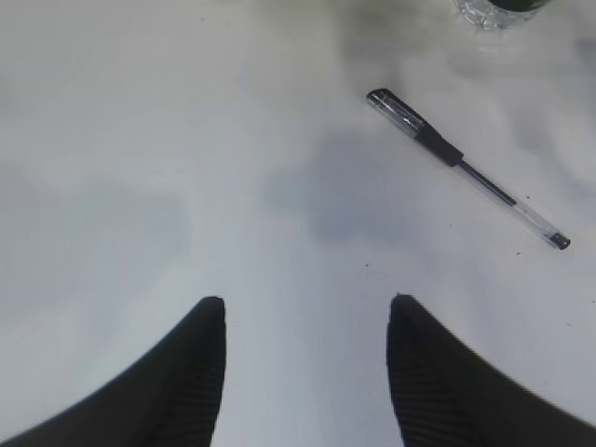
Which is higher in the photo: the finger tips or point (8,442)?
The finger tips.
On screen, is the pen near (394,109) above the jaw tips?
Yes.
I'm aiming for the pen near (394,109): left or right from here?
Right.
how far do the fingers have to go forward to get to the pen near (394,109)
18.3 centimetres.
